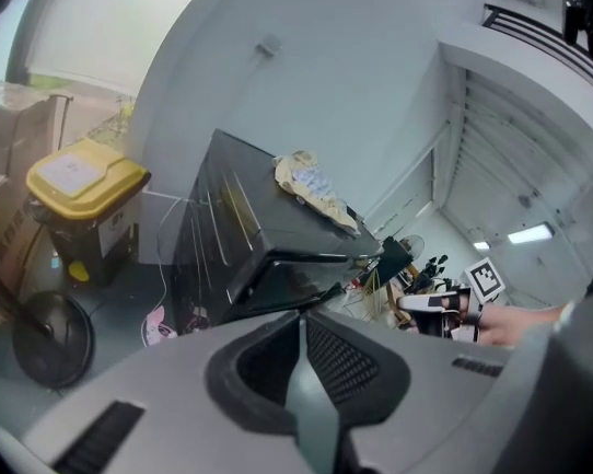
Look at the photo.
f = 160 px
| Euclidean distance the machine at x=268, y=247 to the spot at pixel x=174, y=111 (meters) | 0.755 |
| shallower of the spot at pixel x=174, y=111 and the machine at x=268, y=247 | machine at x=268, y=247 |
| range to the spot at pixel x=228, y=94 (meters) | 0.540 |
